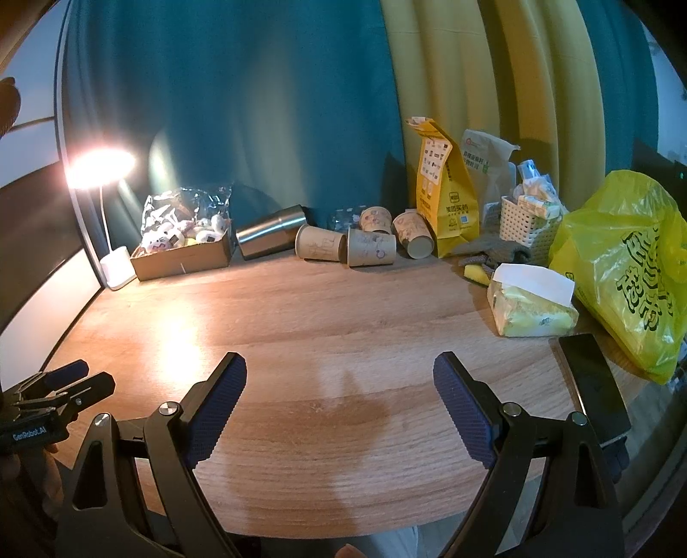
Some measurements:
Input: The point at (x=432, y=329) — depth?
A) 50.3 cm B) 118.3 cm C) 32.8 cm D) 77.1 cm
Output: C) 32.8 cm
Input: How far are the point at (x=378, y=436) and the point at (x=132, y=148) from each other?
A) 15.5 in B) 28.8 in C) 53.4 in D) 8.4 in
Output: B) 28.8 in
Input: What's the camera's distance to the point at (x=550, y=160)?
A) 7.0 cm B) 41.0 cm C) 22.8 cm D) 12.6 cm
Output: B) 41.0 cm
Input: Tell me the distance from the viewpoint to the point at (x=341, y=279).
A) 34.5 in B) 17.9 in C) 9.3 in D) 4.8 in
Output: B) 17.9 in
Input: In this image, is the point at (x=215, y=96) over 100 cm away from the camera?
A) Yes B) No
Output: B) No
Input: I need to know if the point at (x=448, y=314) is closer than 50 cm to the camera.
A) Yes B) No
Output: A) Yes
